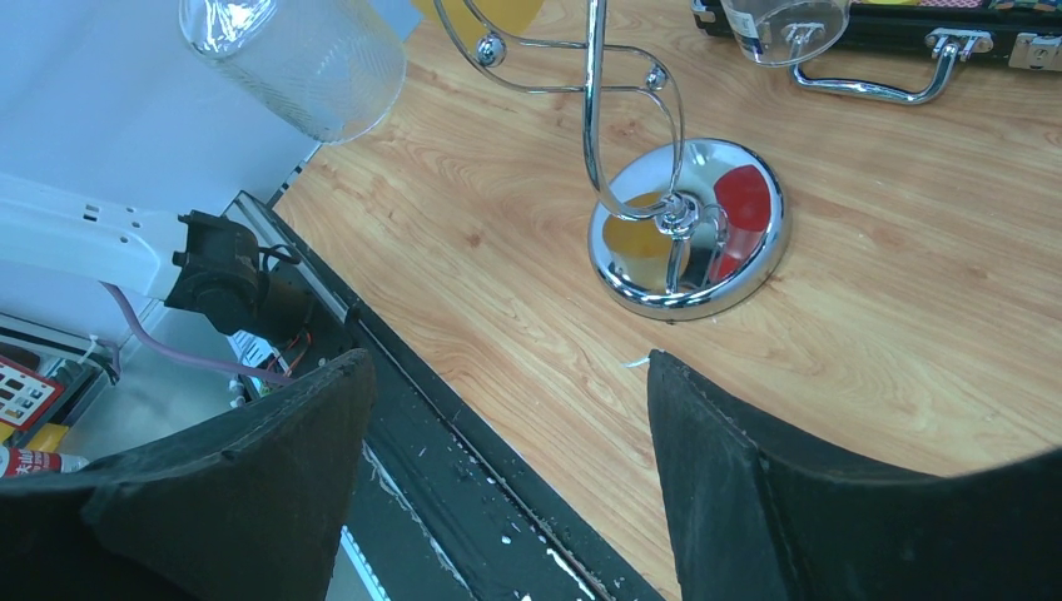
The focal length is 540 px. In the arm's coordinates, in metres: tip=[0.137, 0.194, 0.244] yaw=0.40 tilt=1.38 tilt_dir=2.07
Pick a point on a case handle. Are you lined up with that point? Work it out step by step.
Case handle: at (953, 43)
Where the gripper would land if it went straight down: (691, 480)
Offset right in the image ≈ 0.206 m
Offset up in the image ≈ 0.243 m
Image right, in the arm's axes = (cos(yaw), sin(yaw)) = (cos(0.40), sin(0.40)) = (0.921, 0.389)
Image up, in the arm's axes = (-sin(yaw), cos(yaw)) = (-0.389, 0.921)
Move = offset right * image right + offset up * image up = 0.206 * (0.921, 0.389) + 0.243 * (-0.389, 0.921) = (0.095, 0.304) m
New position = tip + move = (0.137, 0.194) + (0.095, 0.304) = (0.232, 0.498) m
Length of the move = sqrt(0.095^2 + 0.304^2) = 0.318 m
Lined up (within 0.02 m)? 0.318 >= 0.02, so no
